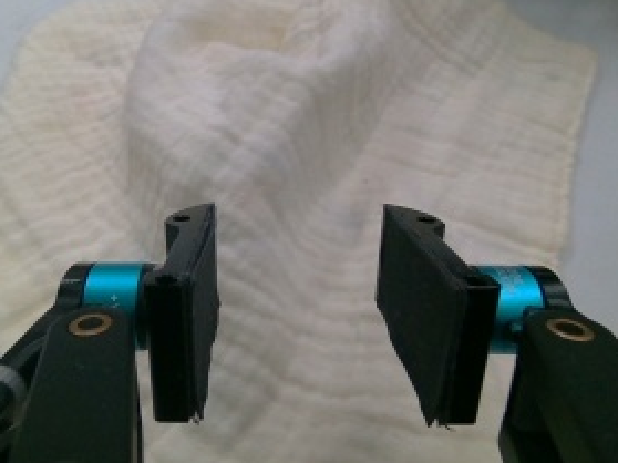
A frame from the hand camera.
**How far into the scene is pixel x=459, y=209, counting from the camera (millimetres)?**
192 mm.

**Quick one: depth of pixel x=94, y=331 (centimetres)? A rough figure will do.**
6 cm.

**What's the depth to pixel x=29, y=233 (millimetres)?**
158 mm.

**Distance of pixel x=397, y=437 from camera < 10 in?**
Yes.

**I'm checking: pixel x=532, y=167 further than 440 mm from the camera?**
No.

